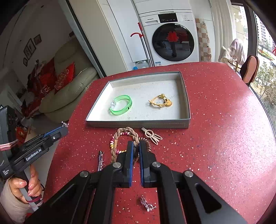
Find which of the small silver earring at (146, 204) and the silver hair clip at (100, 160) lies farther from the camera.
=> The silver hair clip
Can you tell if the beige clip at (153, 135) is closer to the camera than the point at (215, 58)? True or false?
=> True
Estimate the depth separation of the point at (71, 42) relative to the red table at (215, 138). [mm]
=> 893mm
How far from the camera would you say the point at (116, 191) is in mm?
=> 185mm
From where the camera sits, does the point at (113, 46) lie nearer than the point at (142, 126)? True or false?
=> False
